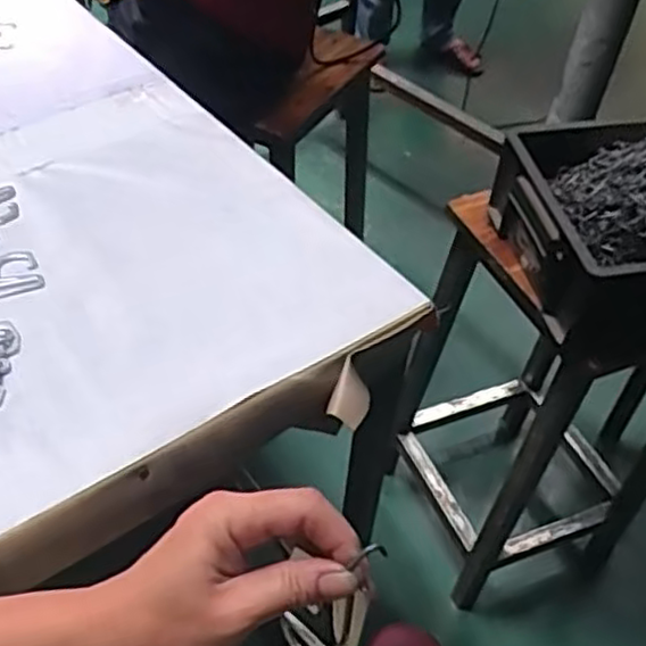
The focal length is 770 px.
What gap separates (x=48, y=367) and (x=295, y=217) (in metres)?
0.273

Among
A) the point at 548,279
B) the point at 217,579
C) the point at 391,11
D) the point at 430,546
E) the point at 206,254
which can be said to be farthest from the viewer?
the point at 391,11

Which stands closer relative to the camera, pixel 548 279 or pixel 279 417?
pixel 279 417

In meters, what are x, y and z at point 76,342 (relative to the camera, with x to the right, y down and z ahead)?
(-0.204, 0.016, 0.625)

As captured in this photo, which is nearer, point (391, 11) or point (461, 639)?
point (461, 639)

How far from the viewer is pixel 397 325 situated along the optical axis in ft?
2.119

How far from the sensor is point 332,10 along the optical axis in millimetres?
2018

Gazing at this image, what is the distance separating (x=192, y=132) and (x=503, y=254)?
0.396 metres

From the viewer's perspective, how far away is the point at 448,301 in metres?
1.123

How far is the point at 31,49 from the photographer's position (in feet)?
3.158

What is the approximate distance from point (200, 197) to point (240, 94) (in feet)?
1.700

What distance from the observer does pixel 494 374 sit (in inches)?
68.36

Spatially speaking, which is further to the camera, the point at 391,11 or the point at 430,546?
the point at 391,11

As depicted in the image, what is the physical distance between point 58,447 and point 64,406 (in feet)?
0.123

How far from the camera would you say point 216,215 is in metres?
0.721

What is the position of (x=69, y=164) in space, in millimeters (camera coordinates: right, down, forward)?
(-257, -161, 775)

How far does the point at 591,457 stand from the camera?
55.23 inches

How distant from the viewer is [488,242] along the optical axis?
0.970m

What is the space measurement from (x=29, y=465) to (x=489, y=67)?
7.298 ft

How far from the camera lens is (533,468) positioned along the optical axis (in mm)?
1028

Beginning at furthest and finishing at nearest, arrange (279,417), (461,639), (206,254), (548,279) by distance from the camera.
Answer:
1. (461,639)
2. (548,279)
3. (206,254)
4. (279,417)

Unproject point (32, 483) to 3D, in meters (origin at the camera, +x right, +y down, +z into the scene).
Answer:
(-0.206, 0.114, 0.526)

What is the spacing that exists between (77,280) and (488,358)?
1216 millimetres
